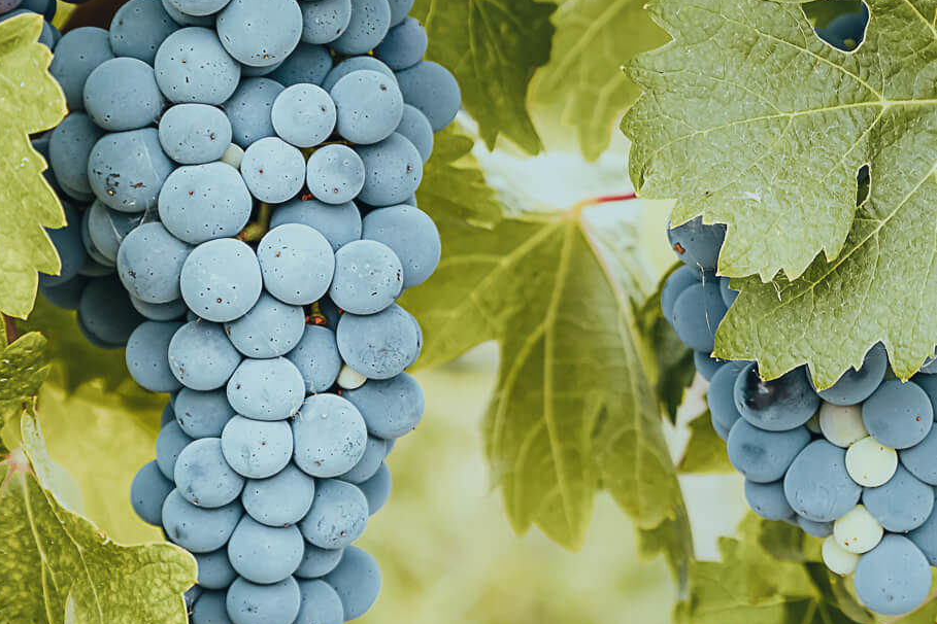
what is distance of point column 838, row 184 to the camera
That's 308 mm.
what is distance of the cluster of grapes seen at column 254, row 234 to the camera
That's 316 mm.
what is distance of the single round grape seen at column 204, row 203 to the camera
That's 307 mm.
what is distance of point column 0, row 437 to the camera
That's 330 mm.
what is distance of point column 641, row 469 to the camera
That's 424 mm.
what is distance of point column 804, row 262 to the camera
That's 304 mm.
